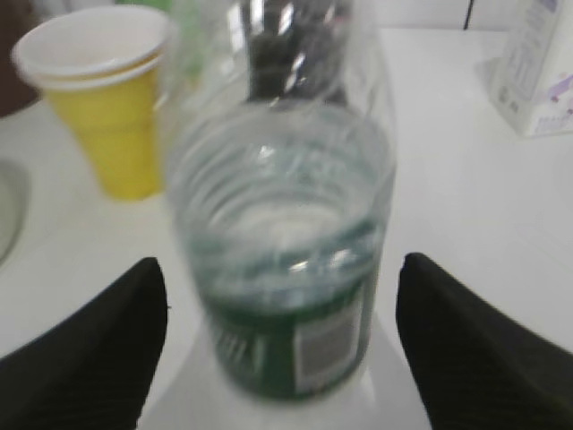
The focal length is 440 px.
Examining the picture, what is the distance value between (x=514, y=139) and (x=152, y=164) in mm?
204

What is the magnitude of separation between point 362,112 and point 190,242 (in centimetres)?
13.8

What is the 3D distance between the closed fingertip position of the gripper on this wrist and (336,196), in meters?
0.10

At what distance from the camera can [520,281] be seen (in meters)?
0.19

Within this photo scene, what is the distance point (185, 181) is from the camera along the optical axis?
22.9 centimetres

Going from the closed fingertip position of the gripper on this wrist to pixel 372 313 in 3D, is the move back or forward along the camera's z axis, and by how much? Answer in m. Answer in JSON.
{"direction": "forward", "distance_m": 0.059}

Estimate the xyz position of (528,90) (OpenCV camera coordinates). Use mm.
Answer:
(138, -62, 255)

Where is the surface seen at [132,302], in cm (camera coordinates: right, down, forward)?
(-3.4, 2.3, 9.7)

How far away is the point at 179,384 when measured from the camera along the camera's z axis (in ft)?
0.52

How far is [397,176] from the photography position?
0.24 m

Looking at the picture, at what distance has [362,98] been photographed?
28.7 cm

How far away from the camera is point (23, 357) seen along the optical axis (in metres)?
0.07

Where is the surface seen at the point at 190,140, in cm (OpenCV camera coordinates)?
(-5.5, -3.3, 24.7)

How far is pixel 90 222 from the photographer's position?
0.741 feet

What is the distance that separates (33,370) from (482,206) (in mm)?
203

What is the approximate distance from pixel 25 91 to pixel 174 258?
19.8cm

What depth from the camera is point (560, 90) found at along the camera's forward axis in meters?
0.24

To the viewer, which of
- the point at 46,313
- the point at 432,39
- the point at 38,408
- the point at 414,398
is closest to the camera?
the point at 38,408

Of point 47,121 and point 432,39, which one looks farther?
point 432,39

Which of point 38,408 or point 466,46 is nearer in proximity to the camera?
point 38,408

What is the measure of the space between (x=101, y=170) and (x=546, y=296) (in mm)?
213

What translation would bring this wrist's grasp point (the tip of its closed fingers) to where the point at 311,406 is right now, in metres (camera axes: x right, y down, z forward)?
(0.009, 0.048, 0.035)

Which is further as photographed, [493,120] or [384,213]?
[493,120]

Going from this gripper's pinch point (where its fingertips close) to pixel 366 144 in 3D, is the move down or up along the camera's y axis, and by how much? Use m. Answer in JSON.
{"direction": "up", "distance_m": 0.056}

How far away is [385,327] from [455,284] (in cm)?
8.1

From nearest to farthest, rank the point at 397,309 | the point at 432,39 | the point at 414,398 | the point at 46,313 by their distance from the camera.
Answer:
the point at 397,309
the point at 414,398
the point at 46,313
the point at 432,39

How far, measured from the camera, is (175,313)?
0.602 feet
